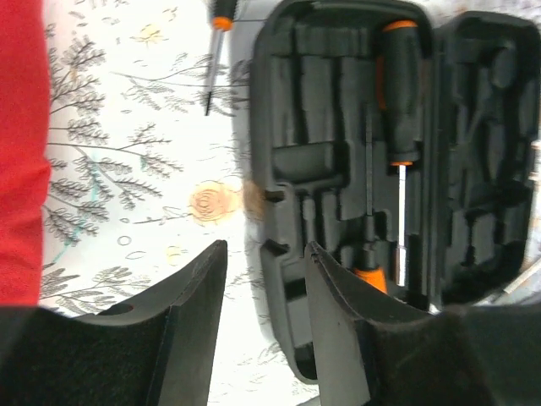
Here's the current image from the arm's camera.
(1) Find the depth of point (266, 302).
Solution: 9.4in, roughly.
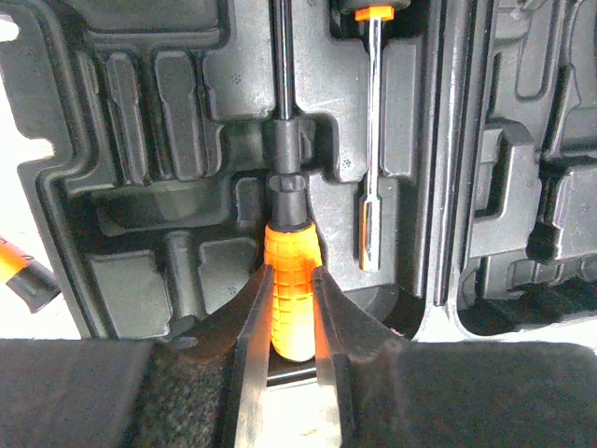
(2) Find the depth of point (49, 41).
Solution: 4.1in, roughly.
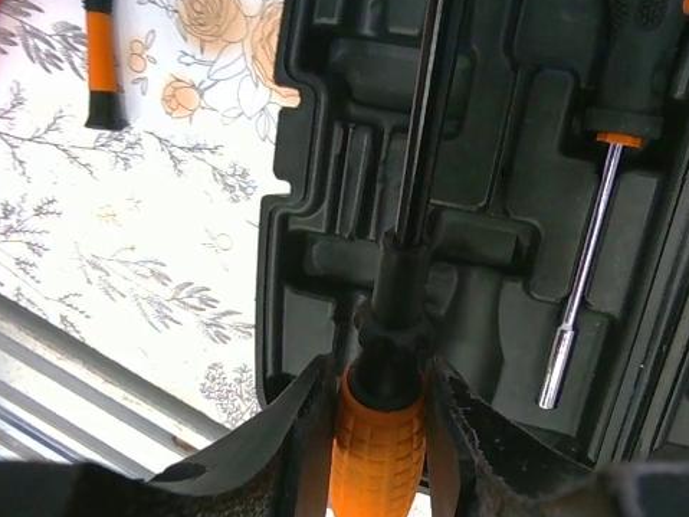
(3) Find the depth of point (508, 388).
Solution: 8.7in, roughly.
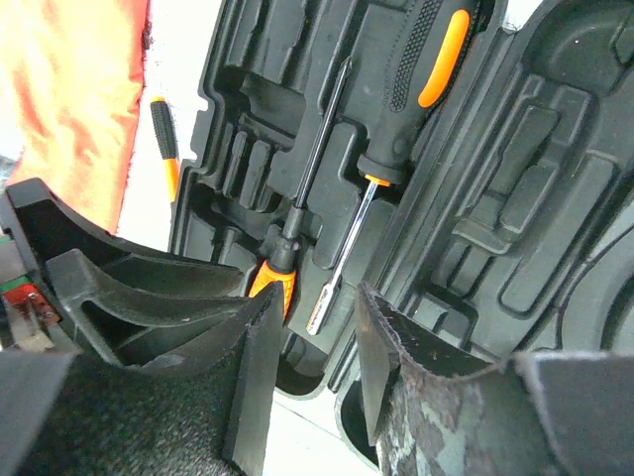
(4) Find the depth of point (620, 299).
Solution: 6.5in, roughly.
